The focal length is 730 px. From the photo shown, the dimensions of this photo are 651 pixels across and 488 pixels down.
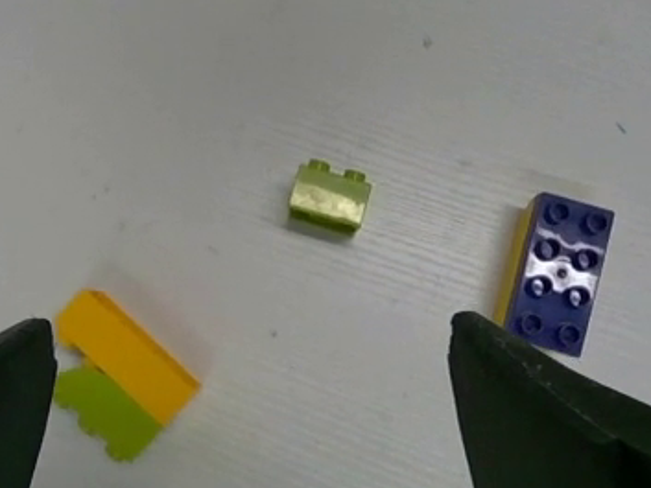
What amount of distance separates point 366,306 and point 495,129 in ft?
0.33

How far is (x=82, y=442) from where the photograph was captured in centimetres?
31.5

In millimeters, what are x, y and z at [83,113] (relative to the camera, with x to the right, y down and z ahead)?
(-113, -61, 332)

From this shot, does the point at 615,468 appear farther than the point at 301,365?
No

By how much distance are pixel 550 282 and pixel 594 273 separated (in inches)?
0.77

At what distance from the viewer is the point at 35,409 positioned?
0.14 m

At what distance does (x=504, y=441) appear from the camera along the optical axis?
0.386 ft

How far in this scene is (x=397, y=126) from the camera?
0.34 m

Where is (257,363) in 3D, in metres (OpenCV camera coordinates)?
(-0.031, 0.053, 0.323)

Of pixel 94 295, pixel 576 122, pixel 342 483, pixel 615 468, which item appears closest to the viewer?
pixel 615 468

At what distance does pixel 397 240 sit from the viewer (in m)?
0.33

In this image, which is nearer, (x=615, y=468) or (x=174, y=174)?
(x=615, y=468)

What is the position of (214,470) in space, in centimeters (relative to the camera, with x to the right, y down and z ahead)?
(-4.9, 9.9, 31.7)

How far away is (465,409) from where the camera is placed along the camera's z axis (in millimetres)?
141

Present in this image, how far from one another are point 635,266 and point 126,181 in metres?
0.23

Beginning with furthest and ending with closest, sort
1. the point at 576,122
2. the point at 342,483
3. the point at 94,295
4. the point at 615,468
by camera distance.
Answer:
the point at 576,122, the point at 342,483, the point at 94,295, the point at 615,468

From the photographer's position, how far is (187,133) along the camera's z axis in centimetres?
33.3

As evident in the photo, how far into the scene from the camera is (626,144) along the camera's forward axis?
34.1 centimetres

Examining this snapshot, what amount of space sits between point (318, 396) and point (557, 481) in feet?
0.76

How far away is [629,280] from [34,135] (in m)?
0.28

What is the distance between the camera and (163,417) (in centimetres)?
28.8

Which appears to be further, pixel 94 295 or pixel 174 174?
pixel 174 174

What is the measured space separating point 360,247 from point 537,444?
23.0 cm
